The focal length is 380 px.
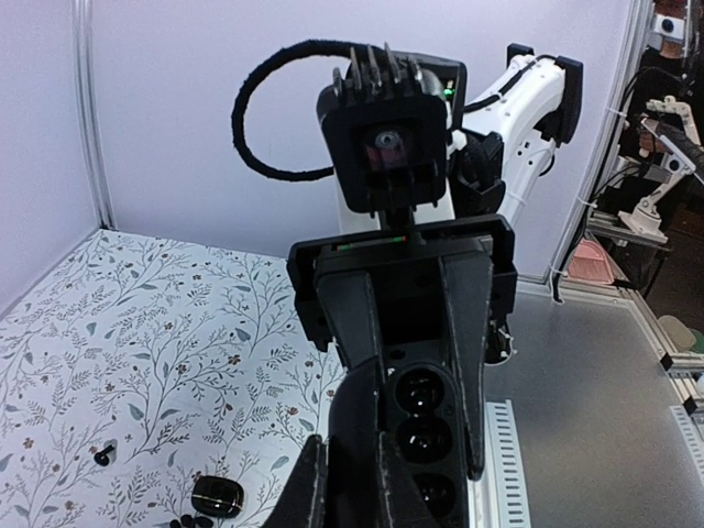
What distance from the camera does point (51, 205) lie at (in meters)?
0.590

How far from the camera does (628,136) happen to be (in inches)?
20.73

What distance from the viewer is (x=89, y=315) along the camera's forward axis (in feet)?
1.676

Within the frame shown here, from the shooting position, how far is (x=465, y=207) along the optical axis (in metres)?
0.259

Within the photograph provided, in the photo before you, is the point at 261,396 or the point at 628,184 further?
the point at 628,184

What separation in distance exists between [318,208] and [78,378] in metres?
0.508

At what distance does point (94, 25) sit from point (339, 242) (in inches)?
31.10

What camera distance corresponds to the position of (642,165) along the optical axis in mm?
552

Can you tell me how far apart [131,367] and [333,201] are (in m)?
0.451

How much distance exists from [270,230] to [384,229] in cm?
59.4

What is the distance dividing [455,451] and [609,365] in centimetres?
62.4

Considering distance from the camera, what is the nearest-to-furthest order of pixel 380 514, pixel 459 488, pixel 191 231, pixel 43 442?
pixel 380 514, pixel 459 488, pixel 43 442, pixel 191 231

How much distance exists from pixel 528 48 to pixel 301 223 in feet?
1.668

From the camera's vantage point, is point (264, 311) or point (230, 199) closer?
point (264, 311)

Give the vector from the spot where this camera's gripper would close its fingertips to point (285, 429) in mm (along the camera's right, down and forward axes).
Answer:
(-75, 151, 317)

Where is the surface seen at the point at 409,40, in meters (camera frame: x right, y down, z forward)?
(0.098, -0.351, 0.528)

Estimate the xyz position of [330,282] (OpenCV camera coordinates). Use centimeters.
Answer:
(-0.7, 0.9, 14.8)

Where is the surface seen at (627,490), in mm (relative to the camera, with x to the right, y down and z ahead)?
(370, 306, 335)

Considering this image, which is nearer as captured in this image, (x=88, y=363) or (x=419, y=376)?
(x=419, y=376)

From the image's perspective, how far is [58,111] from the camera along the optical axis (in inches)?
21.87

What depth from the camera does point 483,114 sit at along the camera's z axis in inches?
12.10

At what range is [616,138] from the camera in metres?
0.527

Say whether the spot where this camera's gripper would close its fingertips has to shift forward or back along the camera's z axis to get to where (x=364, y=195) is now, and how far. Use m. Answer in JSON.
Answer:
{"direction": "forward", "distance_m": 0.043}

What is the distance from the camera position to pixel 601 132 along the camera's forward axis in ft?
1.776

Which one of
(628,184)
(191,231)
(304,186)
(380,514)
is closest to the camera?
(380,514)

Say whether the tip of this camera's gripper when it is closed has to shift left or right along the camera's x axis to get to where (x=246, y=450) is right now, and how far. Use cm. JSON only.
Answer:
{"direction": "left", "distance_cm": 11.6}

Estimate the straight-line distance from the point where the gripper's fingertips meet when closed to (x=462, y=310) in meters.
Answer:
0.064
